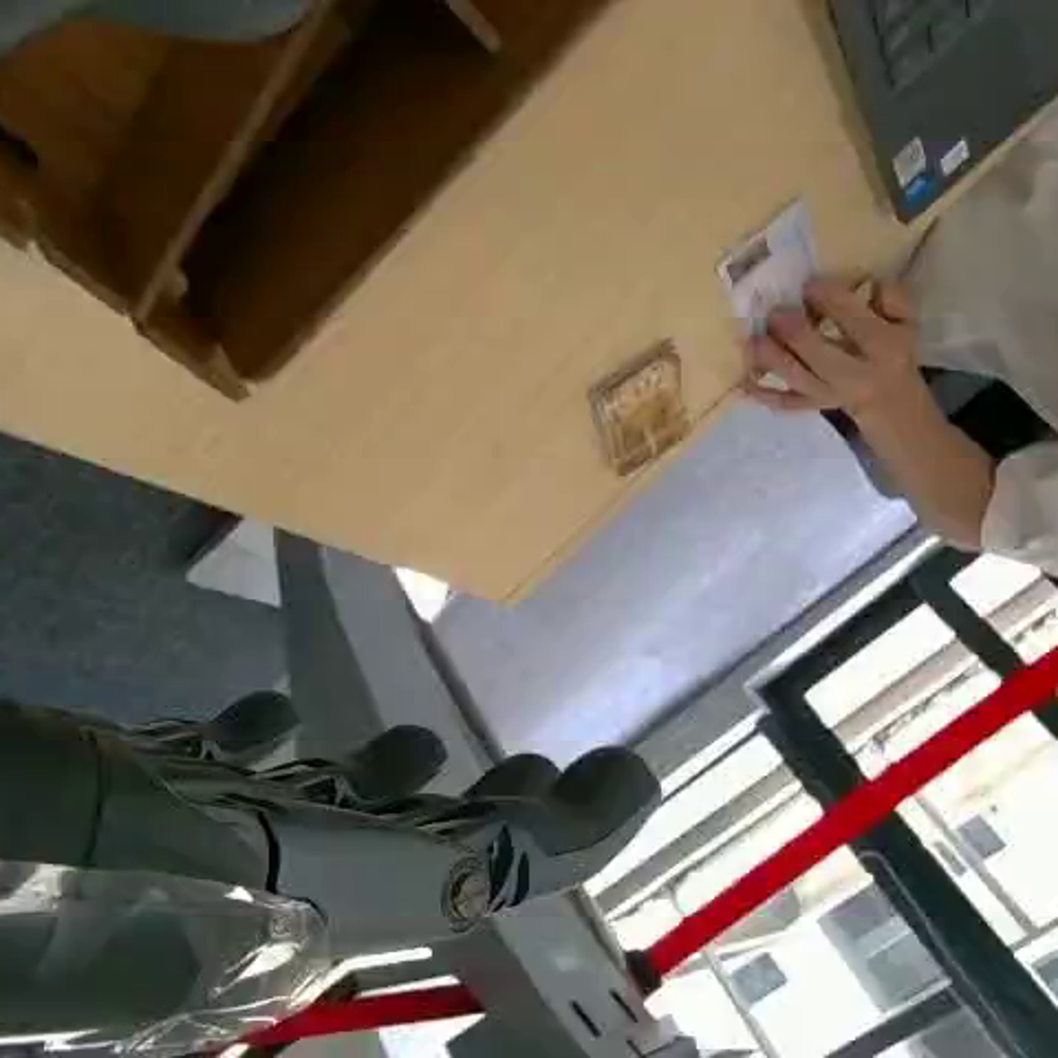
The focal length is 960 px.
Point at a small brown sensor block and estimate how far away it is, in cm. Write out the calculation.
Position in the image: (640, 408)
Edges: (601, 436), (683, 384)
Size in pixels = √((683 − 601)² + (436 − 384)²) = 97 px
Real size ≈ 5.7 cm
Distance from the camera = focal length × real size / size in pixels = 960 × 5.7 / 97 = 56.4 cm
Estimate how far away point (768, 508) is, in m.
2.584
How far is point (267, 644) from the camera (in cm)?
193.5
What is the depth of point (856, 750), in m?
3.424
